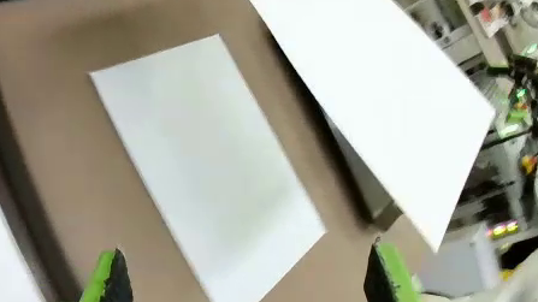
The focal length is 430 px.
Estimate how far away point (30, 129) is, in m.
0.381
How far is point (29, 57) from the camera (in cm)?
40.4
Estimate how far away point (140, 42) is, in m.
0.503
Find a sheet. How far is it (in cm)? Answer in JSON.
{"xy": [240, 214], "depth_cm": 50.5}
